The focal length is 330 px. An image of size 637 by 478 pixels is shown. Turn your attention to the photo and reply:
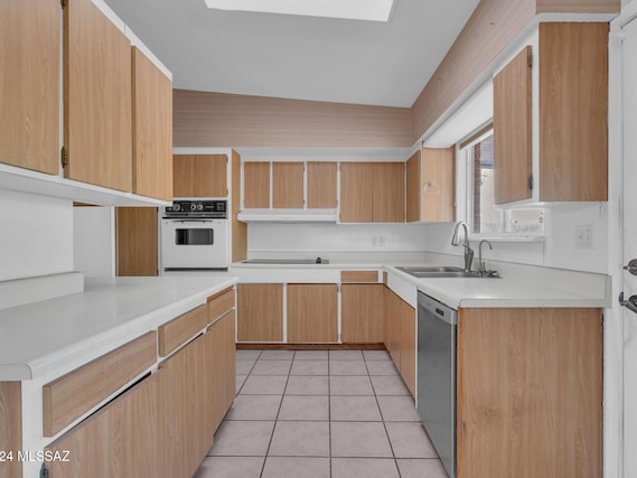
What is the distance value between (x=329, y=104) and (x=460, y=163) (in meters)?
1.60

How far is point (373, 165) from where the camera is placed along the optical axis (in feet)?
13.2

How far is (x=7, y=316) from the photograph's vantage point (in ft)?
3.91

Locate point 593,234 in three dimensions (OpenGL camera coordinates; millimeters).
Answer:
(1339, 22, -1554)

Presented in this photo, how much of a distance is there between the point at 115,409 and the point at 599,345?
1.98m

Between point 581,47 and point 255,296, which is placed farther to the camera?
point 255,296

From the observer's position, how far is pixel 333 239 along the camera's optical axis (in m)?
4.26

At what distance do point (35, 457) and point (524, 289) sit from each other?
6.70 feet

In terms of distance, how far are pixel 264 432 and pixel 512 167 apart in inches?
84.5

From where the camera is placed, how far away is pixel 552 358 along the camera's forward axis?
1.50 metres

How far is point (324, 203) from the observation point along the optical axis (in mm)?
4012

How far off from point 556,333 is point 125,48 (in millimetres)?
2452

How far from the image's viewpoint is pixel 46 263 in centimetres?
163

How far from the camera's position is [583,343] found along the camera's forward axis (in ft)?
4.92

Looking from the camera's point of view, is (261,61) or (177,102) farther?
(177,102)

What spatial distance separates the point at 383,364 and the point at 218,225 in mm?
2249

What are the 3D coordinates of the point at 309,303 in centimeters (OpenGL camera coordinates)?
(-9, -72, -364)

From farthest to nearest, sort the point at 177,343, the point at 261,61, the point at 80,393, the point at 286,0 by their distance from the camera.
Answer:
the point at 261,61 → the point at 286,0 → the point at 177,343 → the point at 80,393

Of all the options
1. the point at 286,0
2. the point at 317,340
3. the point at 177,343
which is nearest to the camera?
the point at 177,343

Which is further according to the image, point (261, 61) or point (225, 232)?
point (225, 232)

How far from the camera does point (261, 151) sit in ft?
12.8

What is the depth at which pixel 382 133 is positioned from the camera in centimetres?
374

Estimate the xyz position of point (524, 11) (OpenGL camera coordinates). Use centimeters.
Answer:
(98, 108, -153)
